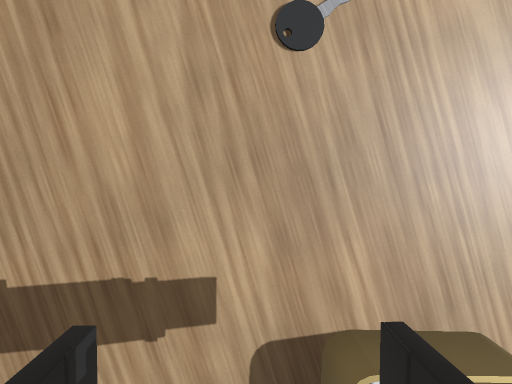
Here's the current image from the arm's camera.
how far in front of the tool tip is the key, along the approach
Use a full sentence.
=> The along-axis distance from the fingertips to the key works out to 72 mm.
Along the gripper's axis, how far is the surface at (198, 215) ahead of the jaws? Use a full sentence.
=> The forward offset of the surface at (198, 215) from the gripper's fingertips along the gripper's pointing direction is 76 mm.
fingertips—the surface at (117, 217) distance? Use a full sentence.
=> The gap from the gripper tips to the surface at (117, 217) is around 102 mm.
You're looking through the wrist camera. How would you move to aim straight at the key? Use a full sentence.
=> To aim the arm at the key, jog it 29 mm right and 127 mm up.
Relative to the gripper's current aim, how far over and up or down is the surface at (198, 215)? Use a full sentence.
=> For the TCP to aim directly at the surface at (198, 215), the required in-plane correction is 20 mm left and 37 mm up.
